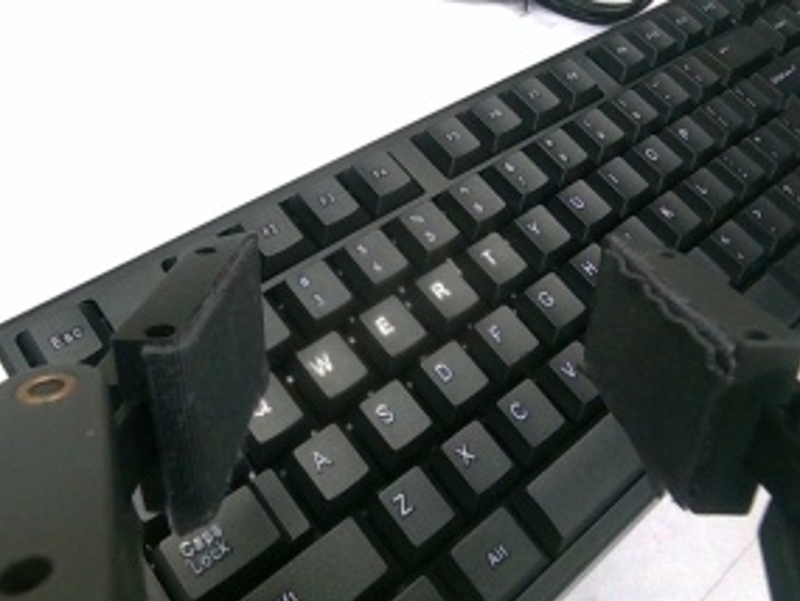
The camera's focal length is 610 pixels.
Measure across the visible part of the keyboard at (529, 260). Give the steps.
Physical span ≈ 13.3 cm
Opposite edges: (452, 105), (650, 501)
Span in the image = sqrt((650 - 452)^2 + (501 - 105)^2) = 443 px
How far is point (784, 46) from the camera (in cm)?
24.2
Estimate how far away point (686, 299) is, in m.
0.086
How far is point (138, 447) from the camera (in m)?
0.076
